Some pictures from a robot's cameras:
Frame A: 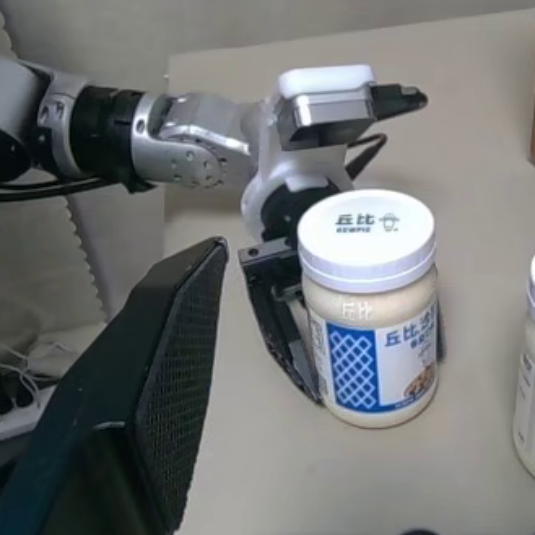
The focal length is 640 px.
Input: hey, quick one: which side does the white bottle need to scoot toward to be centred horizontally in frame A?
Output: Left.
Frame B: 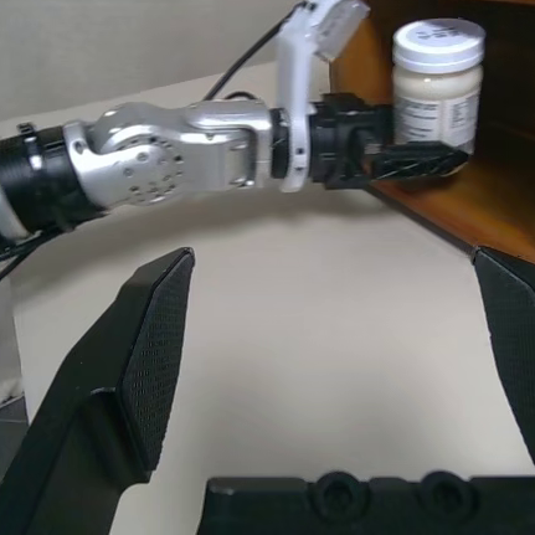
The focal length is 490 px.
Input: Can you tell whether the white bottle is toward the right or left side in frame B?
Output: Right.
